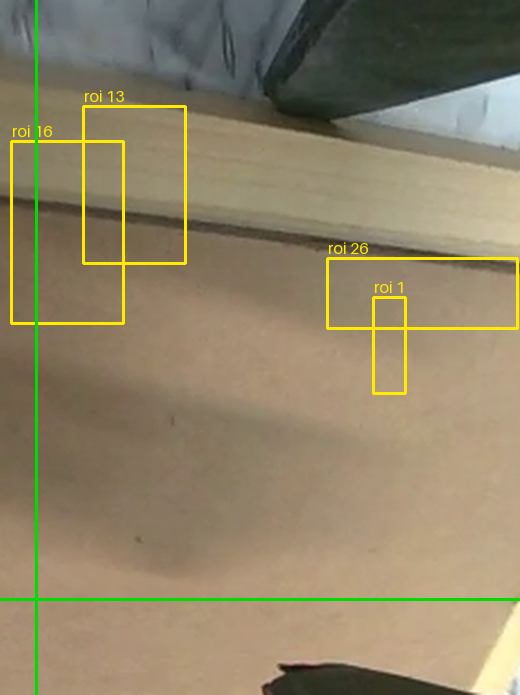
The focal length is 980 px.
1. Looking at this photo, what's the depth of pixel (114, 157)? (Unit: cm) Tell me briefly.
Depth: 14.2 cm.
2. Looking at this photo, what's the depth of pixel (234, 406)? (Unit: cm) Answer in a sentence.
It's about 17.0 cm away.
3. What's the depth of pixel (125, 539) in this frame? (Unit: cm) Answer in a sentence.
I'd say 17.5 cm.
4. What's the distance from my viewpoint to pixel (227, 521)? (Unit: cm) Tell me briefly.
Depth: 18.1 cm.
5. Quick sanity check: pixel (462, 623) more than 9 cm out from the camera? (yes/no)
Yes
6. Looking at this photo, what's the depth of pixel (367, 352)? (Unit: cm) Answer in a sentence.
I'd estimate 17.6 cm.
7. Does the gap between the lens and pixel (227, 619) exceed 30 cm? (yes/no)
No
